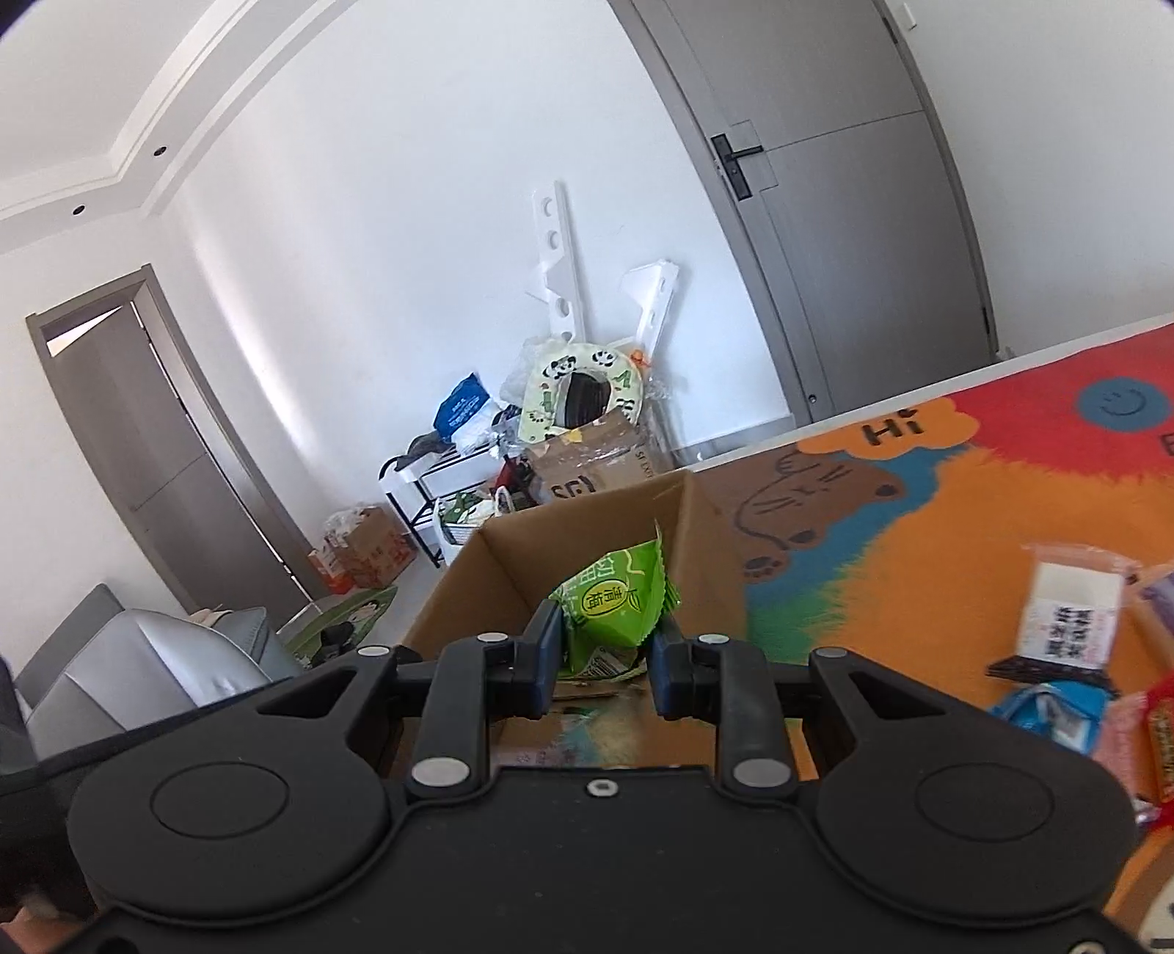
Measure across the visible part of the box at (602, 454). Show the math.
Physical size: about 42.1 cm
Opposite edges: (539, 477), (658, 435)
Size in pixels = sqrt((658 - 539)^2 + (477 - 435)^2) = 126 px
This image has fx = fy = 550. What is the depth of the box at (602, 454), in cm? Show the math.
Distance = focal length * physical size / size in pixels = 550 * 42.1 / 126 = 183.8 cm
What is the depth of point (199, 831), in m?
0.04
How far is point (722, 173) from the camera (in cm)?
153.9
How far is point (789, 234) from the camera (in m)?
1.59
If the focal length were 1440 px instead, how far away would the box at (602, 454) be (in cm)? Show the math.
Distance = focal length * physical size / size in pixels = 1440 * 42.1 / 126 = 481.1 cm
